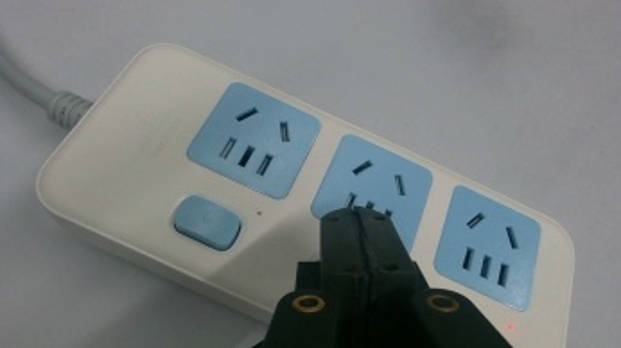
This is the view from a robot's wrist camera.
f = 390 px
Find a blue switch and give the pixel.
(x=207, y=221)
